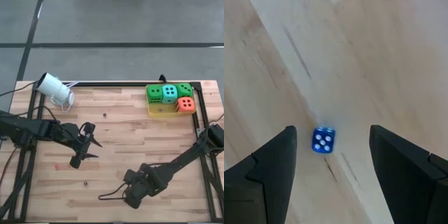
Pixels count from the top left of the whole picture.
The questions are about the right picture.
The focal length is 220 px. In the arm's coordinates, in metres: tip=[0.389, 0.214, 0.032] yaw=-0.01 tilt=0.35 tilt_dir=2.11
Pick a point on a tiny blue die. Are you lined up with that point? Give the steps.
Tiny blue die: at (323, 141)
Going straight down, the gripper lands at: (344, 126)
Error right in the picture ~ -0.011 m
Error up in the picture ~ -0.008 m
Picture right, in the arm's axes = (cos(yaw), sin(yaw)) = (cos(-0.01), sin(-0.01)) = (1.000, -0.010)
Picture up, in the arm's axes = (-sin(yaw), cos(yaw)) = (0.010, 1.000)
Move = error right * picture right + error up * picture up = -0.011 * (1.000, -0.010) + (-0.008) * (0.010, 1.000) = (-0.011, -0.008) m
Goal = tip + move = (0.389, 0.214) + (-0.011, -0.008) = (0.378, 0.206) m
Length of the move = sqrt((-0.011)**2 + (-0.008)**2) = 0.014 m
Lined up (within 0.02 m)? 0.014 < 0.02, so yes
